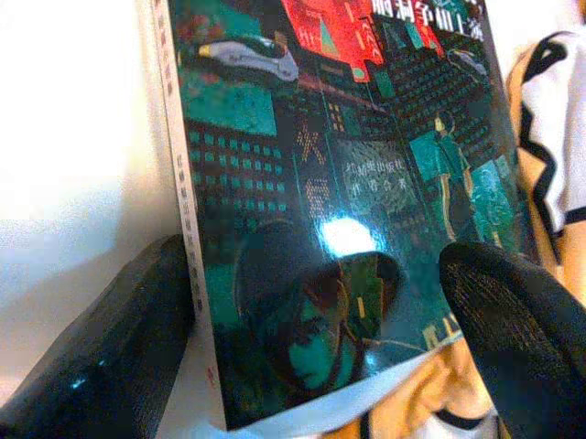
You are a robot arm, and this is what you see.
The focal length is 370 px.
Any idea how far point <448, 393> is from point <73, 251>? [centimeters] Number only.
14.0
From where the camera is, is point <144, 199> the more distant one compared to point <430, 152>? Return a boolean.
False
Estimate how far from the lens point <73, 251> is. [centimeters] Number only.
8.0
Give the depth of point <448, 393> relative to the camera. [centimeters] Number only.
14.4
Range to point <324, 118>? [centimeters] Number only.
10.2
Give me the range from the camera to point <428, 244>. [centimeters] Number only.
11.8
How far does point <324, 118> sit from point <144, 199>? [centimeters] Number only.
5.2
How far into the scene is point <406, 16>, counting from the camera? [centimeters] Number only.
13.0
